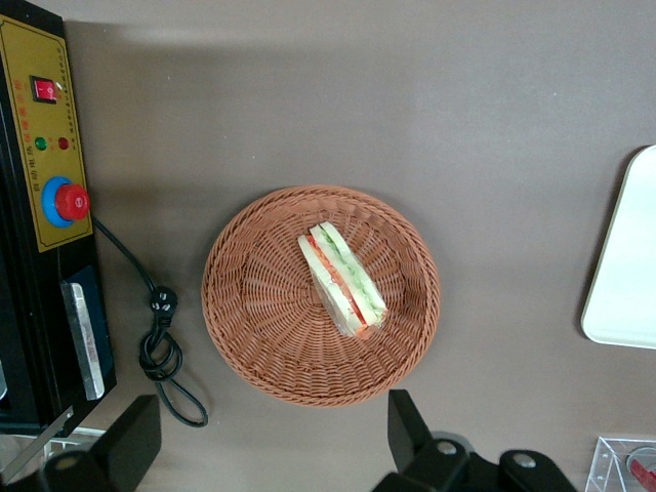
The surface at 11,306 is 15.2 cm above the table.
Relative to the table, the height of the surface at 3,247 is 14.9 cm.
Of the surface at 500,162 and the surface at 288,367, the surface at 288,367 is higher.
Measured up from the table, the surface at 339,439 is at 0.0 cm.
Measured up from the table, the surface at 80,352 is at 10.3 cm.
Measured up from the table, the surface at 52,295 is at 11.1 cm.
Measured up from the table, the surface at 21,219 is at 13.1 cm.
